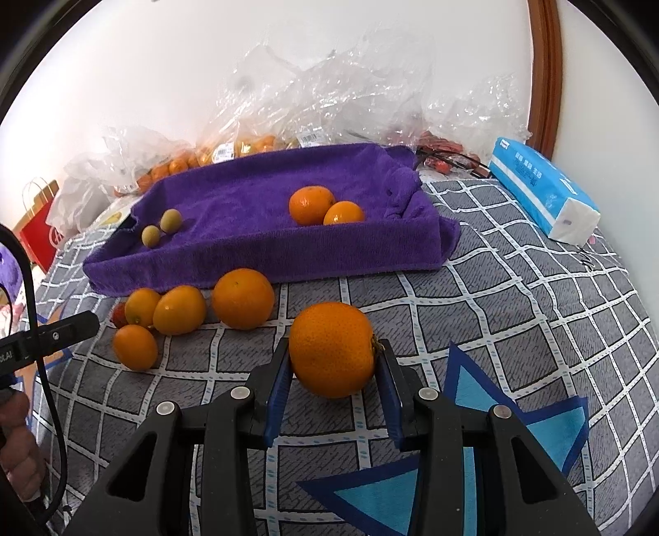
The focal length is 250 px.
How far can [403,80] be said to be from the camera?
0.784 ft

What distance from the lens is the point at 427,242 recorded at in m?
0.169

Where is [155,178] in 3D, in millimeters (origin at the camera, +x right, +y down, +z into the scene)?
(-348, -201, 374)

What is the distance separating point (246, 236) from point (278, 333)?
6.8 centimetres

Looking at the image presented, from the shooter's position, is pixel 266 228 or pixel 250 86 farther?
pixel 250 86

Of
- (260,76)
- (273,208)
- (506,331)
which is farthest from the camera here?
(260,76)

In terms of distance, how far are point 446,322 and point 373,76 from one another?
0.993 feet

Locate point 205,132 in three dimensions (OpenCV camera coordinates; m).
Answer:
(-0.254, -0.292, 0.390)

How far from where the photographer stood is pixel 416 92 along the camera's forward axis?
0.256 m

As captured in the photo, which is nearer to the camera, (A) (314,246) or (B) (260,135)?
(A) (314,246)

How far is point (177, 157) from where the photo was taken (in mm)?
395

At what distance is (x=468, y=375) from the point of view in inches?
4.70

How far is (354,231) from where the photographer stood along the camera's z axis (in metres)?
0.165

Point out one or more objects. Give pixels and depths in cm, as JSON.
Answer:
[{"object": "orange", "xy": [332, 349], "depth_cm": 9.4}]

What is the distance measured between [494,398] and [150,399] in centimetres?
20.0

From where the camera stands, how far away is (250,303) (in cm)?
14.2

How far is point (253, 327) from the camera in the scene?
14.9 cm

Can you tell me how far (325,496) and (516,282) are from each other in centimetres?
17.7
